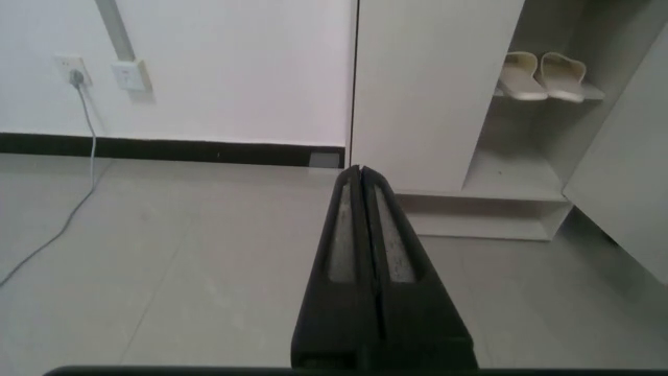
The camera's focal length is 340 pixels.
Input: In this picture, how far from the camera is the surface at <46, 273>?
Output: Roughly 29.1 inches from the viewpoint.
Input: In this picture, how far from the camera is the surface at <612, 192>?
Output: Roughly 24.4 inches from the viewpoint.
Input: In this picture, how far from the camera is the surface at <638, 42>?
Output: Roughly 22.2 inches from the viewpoint.
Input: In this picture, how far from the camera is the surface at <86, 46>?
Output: Roughly 32.8 inches from the viewpoint.
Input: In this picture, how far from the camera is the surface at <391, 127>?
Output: Roughly 24.8 inches from the viewpoint.
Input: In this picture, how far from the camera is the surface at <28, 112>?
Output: Roughly 38.0 inches from the viewpoint.
